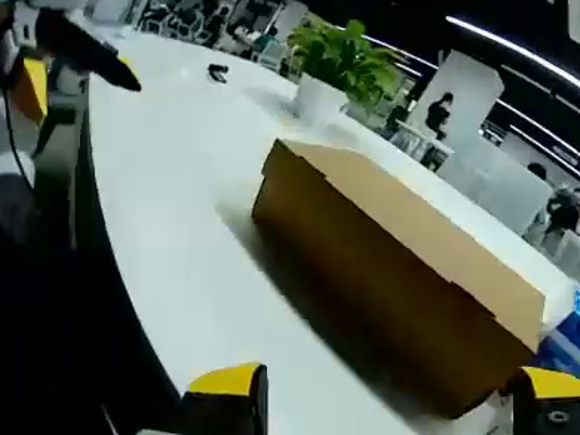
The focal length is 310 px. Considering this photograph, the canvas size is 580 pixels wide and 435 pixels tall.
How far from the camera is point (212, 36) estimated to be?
4965 millimetres

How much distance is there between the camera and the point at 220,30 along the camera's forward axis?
4.940m

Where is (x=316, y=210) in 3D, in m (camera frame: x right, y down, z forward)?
(0.024, -0.007, 0.278)

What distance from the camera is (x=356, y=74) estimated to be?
2.669 feet

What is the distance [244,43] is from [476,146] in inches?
190.88

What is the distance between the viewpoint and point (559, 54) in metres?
2.128

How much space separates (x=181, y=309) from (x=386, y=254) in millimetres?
159

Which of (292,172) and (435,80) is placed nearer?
(292,172)

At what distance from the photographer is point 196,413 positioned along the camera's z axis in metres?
0.080

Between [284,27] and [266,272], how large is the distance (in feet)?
18.915

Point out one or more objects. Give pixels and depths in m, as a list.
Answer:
- closed brown cardboard shoe box [393, 272]: 0.222 m

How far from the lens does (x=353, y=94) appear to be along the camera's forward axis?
843 mm

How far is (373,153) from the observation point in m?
0.902

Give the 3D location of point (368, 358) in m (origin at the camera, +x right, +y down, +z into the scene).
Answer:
(0.059, 0.115, 0.231)

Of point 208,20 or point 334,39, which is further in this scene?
point 208,20

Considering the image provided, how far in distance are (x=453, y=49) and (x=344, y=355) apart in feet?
17.843

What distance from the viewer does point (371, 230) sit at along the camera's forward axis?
0.236 m
